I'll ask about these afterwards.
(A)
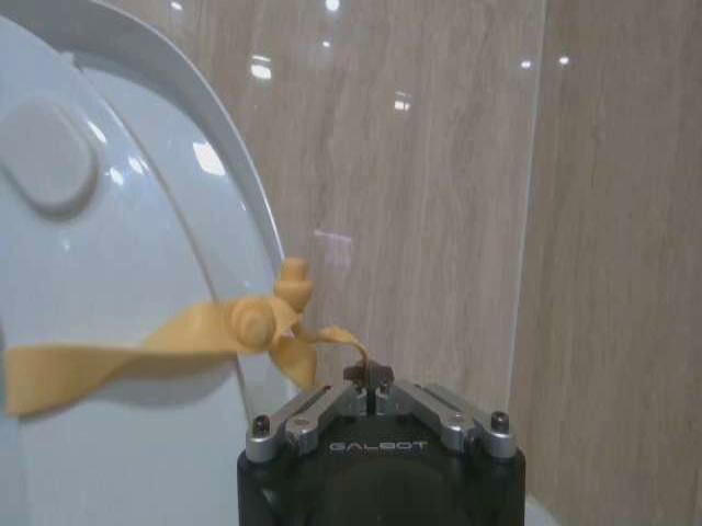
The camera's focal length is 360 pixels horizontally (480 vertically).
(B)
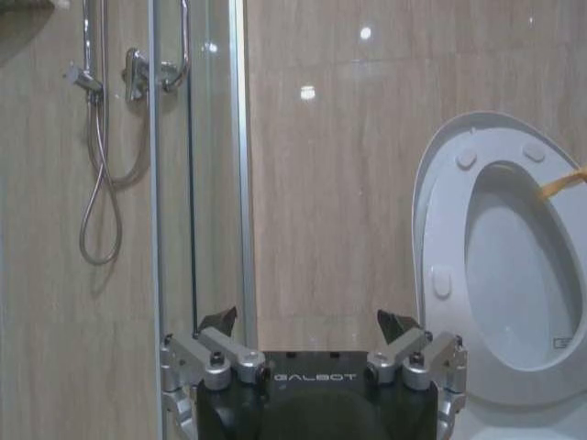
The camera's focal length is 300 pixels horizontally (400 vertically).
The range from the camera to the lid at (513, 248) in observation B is 62.1cm.
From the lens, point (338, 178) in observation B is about 92.9cm away.
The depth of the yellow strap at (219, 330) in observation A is 13.9cm.
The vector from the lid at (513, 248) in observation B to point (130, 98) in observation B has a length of 103.8cm.
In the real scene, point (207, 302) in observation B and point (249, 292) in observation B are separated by 26.1cm, point to point.
